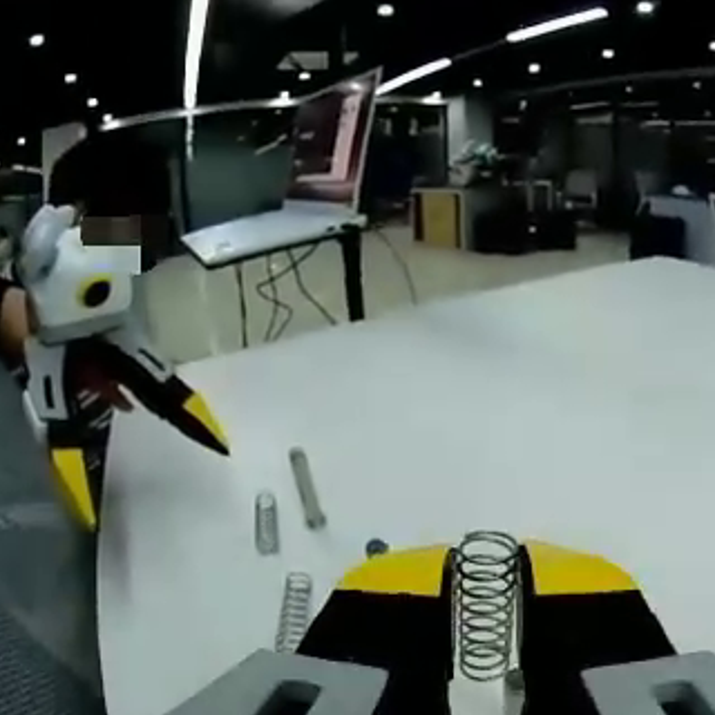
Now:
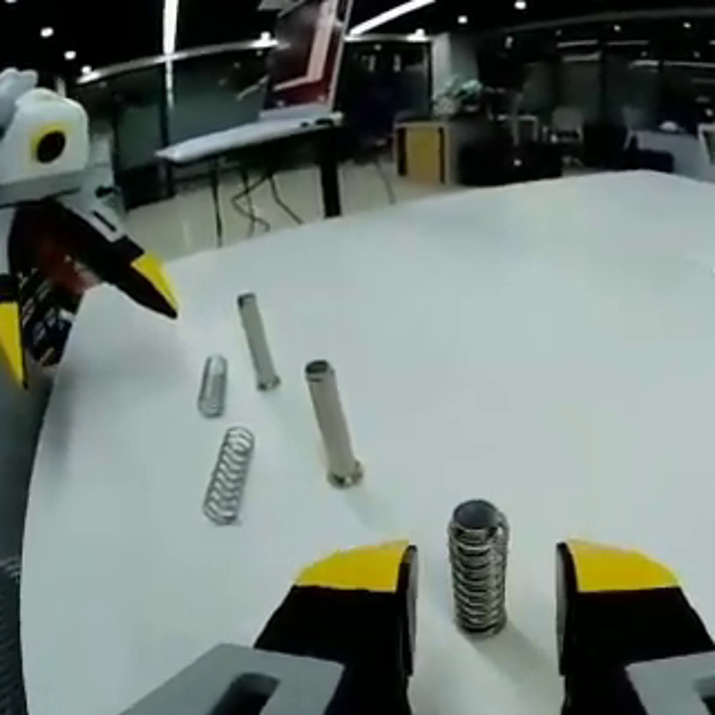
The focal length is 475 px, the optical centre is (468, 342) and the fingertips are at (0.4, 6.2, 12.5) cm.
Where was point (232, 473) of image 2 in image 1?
[296, 612]
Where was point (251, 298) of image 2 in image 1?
[301, 455]
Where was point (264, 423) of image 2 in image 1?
[318, 562]
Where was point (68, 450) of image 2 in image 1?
[128, 571]
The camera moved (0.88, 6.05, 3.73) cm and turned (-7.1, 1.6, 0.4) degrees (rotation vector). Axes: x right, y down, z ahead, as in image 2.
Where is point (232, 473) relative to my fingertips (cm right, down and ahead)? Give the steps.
Same point in image 1: (296, 612)
Lens distortion: too large to triangulate
Estimated depth ~ 20.2 cm
Right of the camera ~ -11.4 cm
Down from the camera ~ 6.3 cm
From the fingertips = (right, down, depth) - fingertips = (-11.4, 6.3, 20.2) - (0.4, 6.2, 12.5) = (-11.8, 0.1, 7.7) cm
Would closing now pinch that exact spot? no
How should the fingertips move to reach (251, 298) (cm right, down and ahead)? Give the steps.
Same point in image 1: (301, 455)
Lens distortion: too large to triangulate
Estimated depth ~ 24.5 cm
Right of the camera ~ -12.1 cm
Down from the camera ~ -2.5 cm
From the fingertips = (right, down, depth) - fingertips = (-12.1, -2.5, 24.5) - (0.4, 6.2, 12.5) = (-12.5, -8.7, 12.0) cm
Would closing now pinch that exact spot? no
